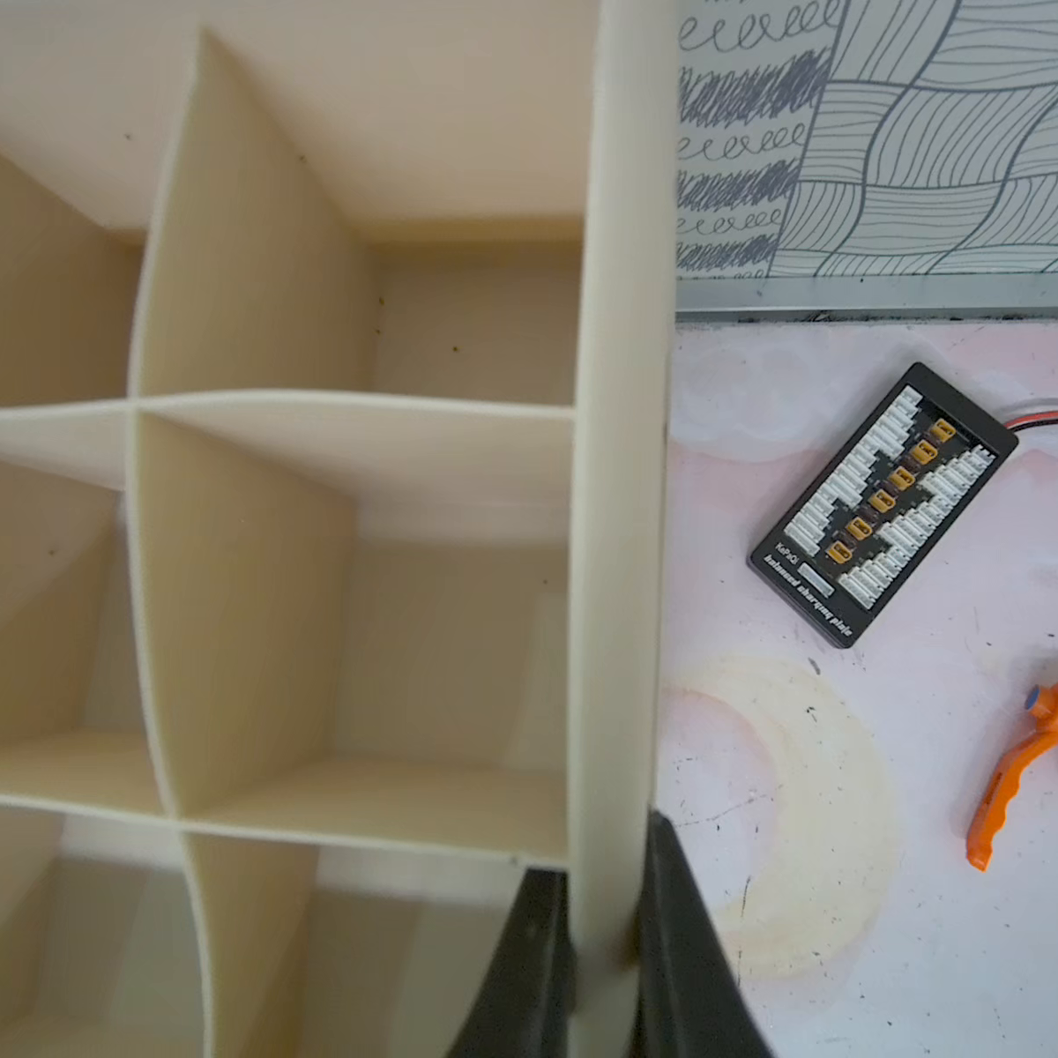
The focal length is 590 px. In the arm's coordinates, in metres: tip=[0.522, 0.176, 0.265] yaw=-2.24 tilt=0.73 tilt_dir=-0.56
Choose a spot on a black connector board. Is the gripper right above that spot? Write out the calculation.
Black connector board: at (890, 494)
Where the gripper would land: (599, 858)
Offset right in the picture ≈ 0.137 m
Offset up in the picture ≈ 0.121 m
Picture right, in the arm's axes = (cos(yaw), sin(yaw)) = (cos(-2.24), sin(-2.24)) = (-0.620, -0.784)
Picture up, in the arm's axes = (-sin(yaw), cos(yaw)) = (0.784, -0.620)
Move = offset right × picture right + offset up × picture up = 0.137 × (-0.620, -0.784) + 0.121 × (0.784, -0.620) = (0.010, -0.182) m
New position = tip + move = (0.522, 0.176) + (0.010, -0.182) = (0.532, -0.006) m
Length of the move = √(0.010² + (-0.182)²) = 0.182 m
Lined up (within 0.02 m)? 0.182 ≥ 0.02, so no
